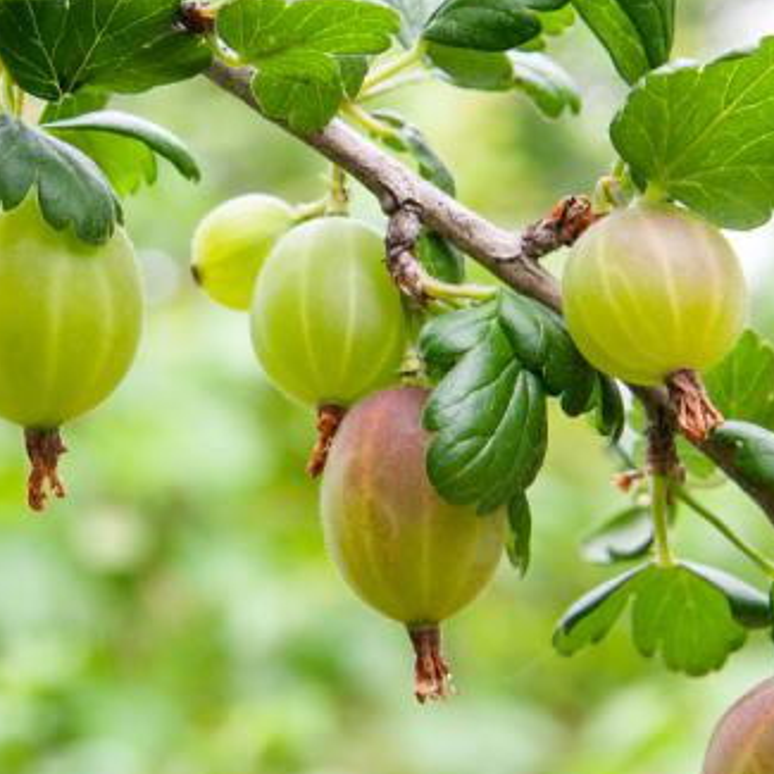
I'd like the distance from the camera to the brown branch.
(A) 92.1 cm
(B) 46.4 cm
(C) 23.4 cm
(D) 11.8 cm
C
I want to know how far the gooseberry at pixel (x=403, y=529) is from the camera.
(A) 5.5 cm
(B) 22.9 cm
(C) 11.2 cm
B
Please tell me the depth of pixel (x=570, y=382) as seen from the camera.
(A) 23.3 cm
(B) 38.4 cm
A
